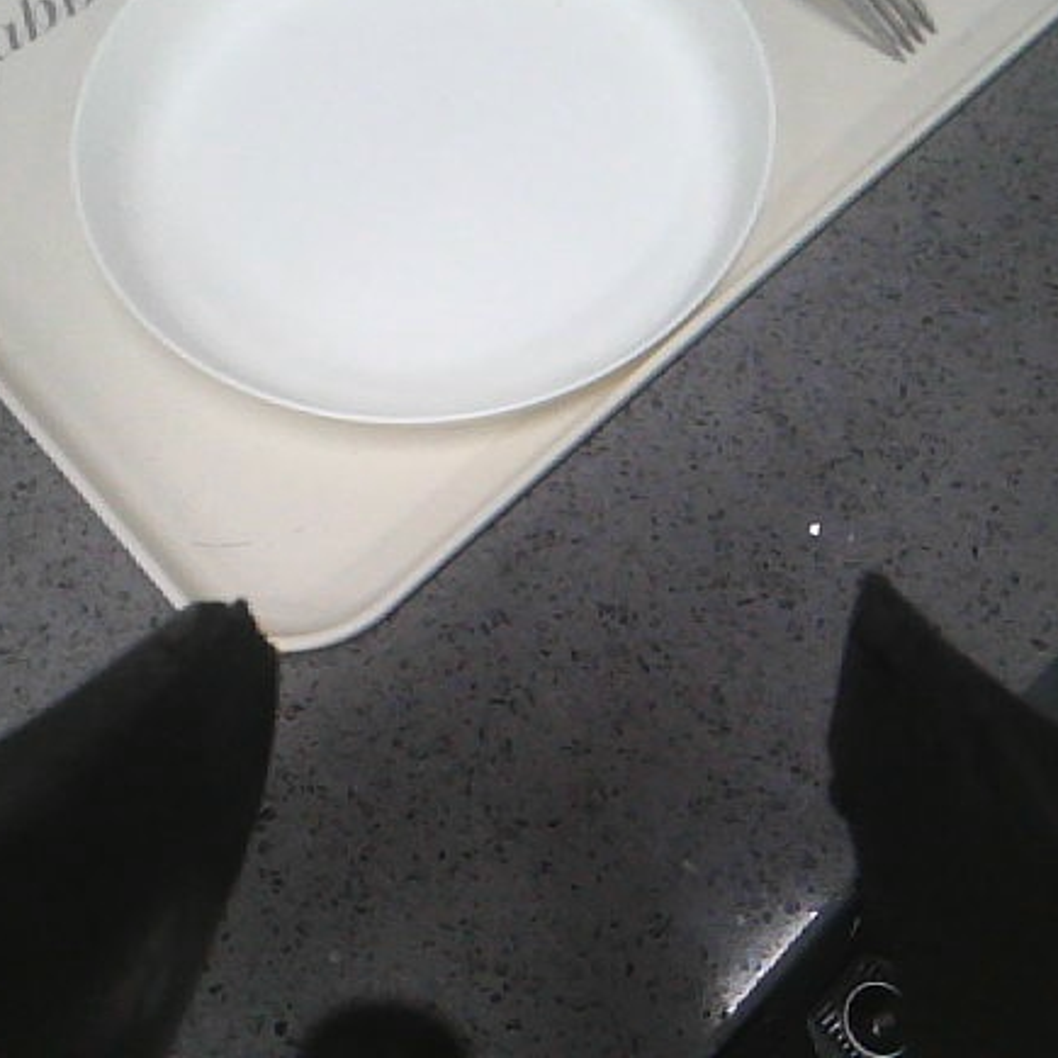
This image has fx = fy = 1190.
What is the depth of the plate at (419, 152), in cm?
31.3
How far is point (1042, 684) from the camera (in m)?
0.271
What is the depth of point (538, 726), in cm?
26.9
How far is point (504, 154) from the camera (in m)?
0.333
